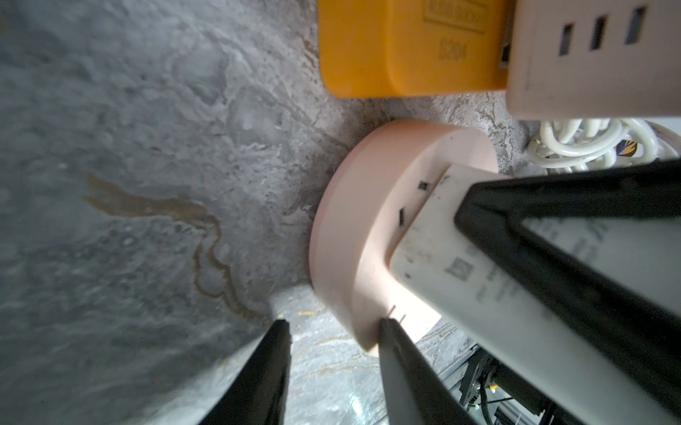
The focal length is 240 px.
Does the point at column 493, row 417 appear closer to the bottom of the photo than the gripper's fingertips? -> Yes.
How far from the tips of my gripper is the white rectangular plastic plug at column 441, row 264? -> Approximately 5.0 centimetres.
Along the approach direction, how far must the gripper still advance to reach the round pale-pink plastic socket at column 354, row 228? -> Approximately 0.6 centimetres.
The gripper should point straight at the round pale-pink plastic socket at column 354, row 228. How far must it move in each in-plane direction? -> Right by 0.6 centimetres, then up by 4.4 centimetres.
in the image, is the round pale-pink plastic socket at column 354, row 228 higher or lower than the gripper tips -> Higher.
